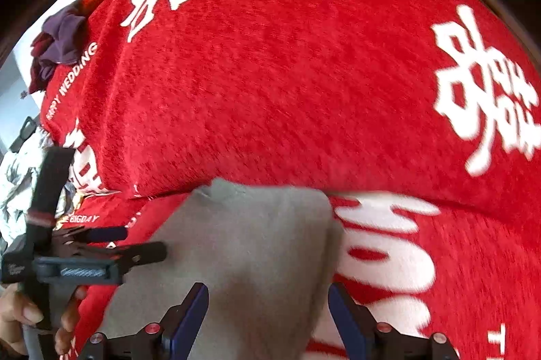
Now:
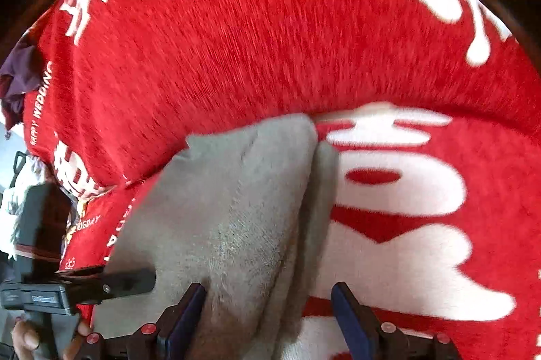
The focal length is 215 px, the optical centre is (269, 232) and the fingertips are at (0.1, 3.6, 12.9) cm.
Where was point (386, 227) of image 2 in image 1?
[369, 294]
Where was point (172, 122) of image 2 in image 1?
[206, 162]
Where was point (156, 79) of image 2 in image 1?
[205, 118]
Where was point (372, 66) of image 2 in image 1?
[391, 165]
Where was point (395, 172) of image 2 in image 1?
[383, 253]
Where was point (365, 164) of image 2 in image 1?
[361, 242]
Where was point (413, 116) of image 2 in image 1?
[409, 204]
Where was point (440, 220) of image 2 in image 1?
[411, 294]
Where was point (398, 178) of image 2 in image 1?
[385, 258]
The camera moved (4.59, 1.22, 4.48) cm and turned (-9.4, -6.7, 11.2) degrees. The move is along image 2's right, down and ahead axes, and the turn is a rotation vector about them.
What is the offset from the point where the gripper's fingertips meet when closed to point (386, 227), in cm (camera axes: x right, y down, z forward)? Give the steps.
In image 1: (369, 294)
Lens distortion: too large to triangulate
Estimated depth ≈ 12.9 cm
Right of the camera ≈ 7.9 cm
Down from the camera ≈ -0.4 cm
Offset = (right, down, depth) - fingertips = (7.9, -0.4, 12.9) - (0.1, 3.6, 12.9) = (7.8, -4.0, 0.0) cm
Between the fingers? no
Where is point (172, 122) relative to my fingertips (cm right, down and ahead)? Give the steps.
In image 1: (206, 162)
Lens distortion: too large to triangulate
Estimated depth ≈ 22.9 cm
Right of the camera ≈ -12.4 cm
Down from the camera ≈ -14.1 cm
Offset = (right, down, depth) - fingertips = (-12.4, -14.1, 22.9) - (0.1, 3.6, 12.9) = (-12.5, -17.7, 10.0) cm
Between the fingers? no
